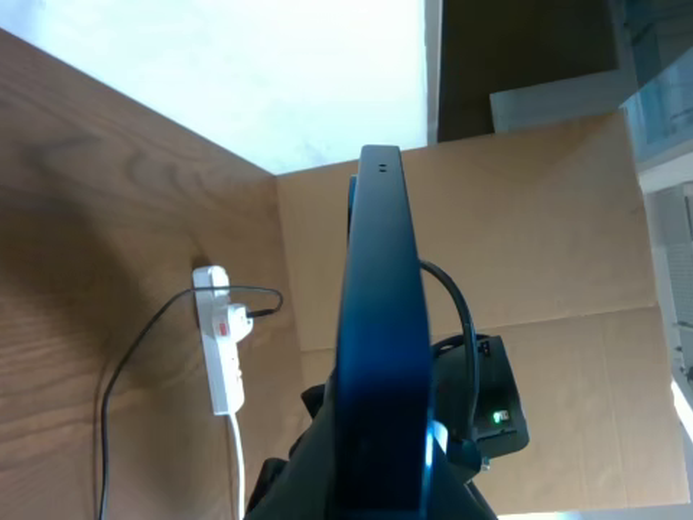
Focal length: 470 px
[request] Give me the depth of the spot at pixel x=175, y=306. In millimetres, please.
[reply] 601 millimeters
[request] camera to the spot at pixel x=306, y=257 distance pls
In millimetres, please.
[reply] 1061 millimeters
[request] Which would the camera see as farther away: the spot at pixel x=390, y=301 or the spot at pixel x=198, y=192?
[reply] the spot at pixel x=198, y=192
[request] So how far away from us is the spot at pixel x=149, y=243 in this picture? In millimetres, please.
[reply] 566 millimeters
